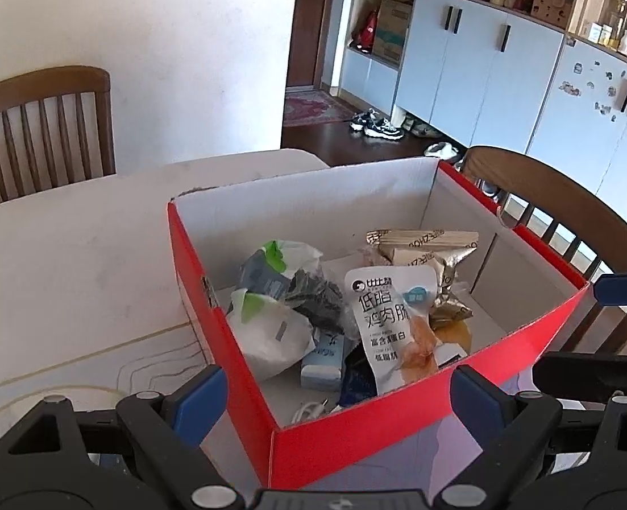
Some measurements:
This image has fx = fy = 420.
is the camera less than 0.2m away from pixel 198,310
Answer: no
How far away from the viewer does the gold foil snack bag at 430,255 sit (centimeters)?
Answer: 32.4cm
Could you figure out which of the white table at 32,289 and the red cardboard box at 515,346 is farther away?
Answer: the white table
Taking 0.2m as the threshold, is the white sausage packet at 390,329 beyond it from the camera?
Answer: yes
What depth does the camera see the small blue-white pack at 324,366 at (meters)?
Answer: 0.304m
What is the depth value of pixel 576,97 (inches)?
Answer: 60.4in
